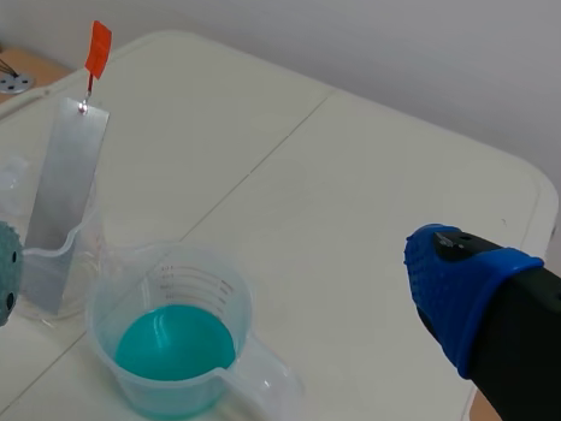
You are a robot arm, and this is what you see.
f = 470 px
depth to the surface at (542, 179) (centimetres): 51.5
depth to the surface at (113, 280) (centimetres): 28.3
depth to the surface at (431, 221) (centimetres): 45.3
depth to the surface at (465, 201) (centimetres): 47.7
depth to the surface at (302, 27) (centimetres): 65.0
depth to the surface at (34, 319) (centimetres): 33.6
